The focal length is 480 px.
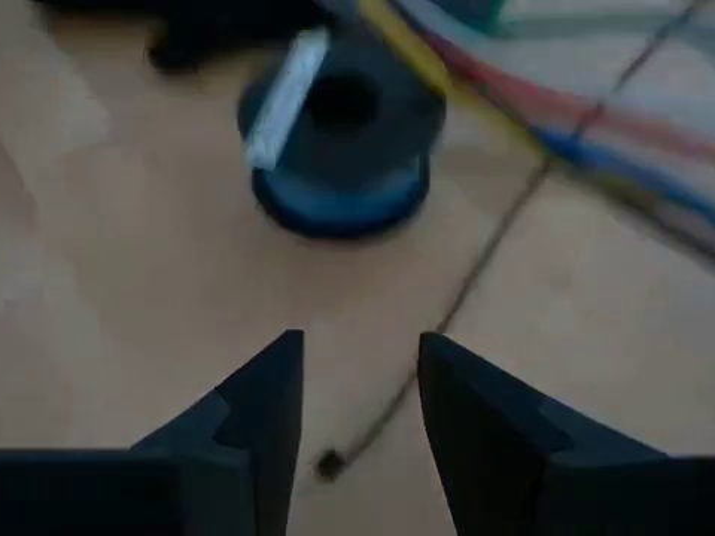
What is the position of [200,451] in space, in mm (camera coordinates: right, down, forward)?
(-19, 22, 56)

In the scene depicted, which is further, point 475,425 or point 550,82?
point 550,82

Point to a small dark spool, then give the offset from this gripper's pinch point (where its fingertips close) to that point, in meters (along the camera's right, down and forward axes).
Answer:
(341,134), offset (-0.006, -0.061, 0.043)

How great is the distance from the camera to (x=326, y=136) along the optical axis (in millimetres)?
152

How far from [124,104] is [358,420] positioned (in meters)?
0.165

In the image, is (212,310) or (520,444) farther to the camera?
(212,310)

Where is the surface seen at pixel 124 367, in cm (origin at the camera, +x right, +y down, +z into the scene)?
(-7.3, 3.1, 14.5)

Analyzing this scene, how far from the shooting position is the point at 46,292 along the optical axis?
0.156 meters

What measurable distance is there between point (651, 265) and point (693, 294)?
0.049 feet

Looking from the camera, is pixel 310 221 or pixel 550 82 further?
pixel 550 82

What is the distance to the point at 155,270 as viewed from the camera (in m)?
0.163

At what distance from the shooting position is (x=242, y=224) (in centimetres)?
17.3

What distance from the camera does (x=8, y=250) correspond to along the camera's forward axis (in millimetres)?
164

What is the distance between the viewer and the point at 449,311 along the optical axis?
160 mm

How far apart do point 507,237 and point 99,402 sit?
145 mm

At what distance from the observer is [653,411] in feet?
0.484

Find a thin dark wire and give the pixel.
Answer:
[334, 462]

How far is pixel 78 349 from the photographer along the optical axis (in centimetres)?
14.7

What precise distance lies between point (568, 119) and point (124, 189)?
7.13 inches
